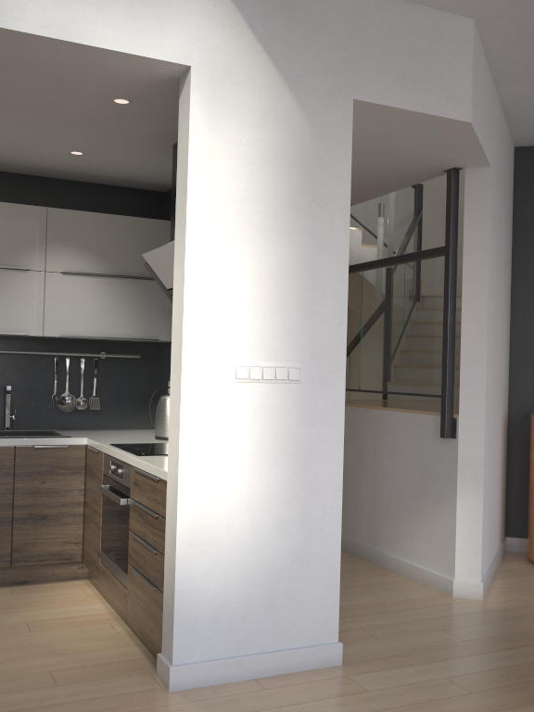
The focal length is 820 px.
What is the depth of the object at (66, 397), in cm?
540.4
